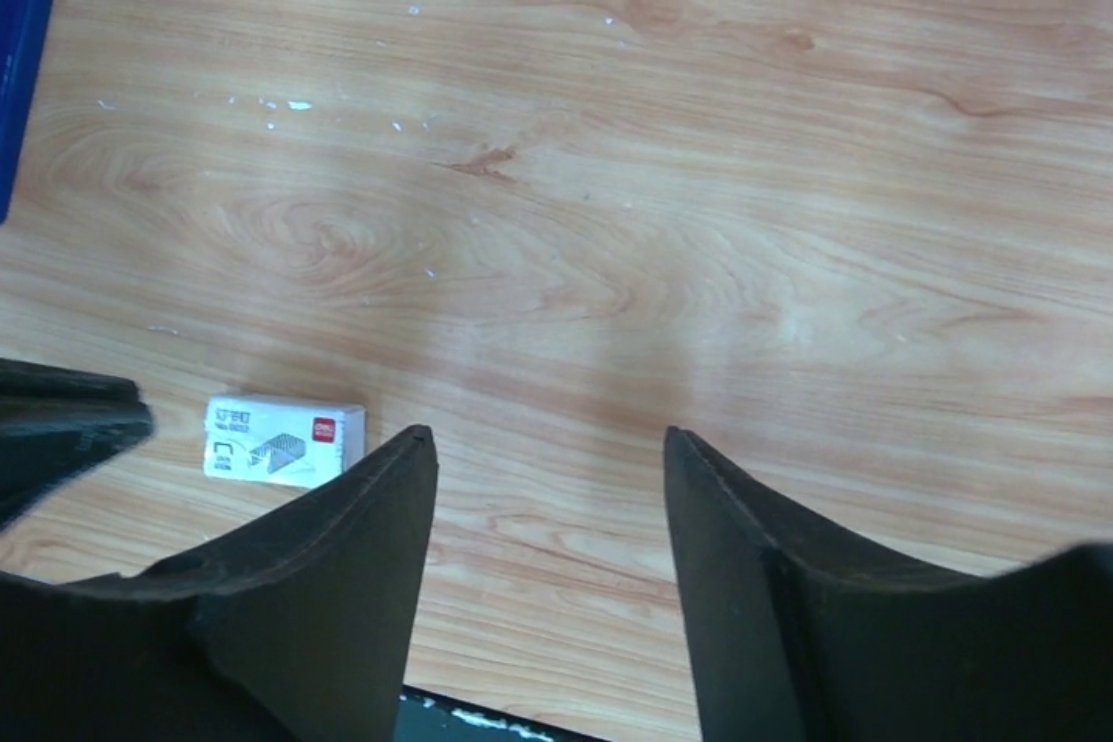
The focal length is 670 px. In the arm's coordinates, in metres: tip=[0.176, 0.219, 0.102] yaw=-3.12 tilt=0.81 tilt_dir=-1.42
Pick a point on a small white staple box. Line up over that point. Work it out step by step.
Small white staple box: at (282, 441)
Spot straight below the gripper: (573, 396)
Gap right in the image ~ -0.102 m
Gap up in the image ~ -0.014 m
Image right, in the arm's axes = (cos(yaw), sin(yaw)) = (cos(-3.12), sin(-3.12)) = (-1.000, -0.022)
Image up, in the arm's axes = (-sin(yaw), cos(yaw)) = (0.022, -1.000)
Move = gap right * image right + gap up * image up = -0.102 * (-1.000, -0.022) + (-0.014) * (0.022, -1.000) = (0.102, 0.016) m
Goal = tip + move = (0.176, 0.219) + (0.102, 0.016) = (0.278, 0.235) m
Distance to move = sqrt(0.102**2 + 0.016**2) = 0.103 m
Lined up to begin with (within 0.02 m)? 0.103 >= 0.02, so no
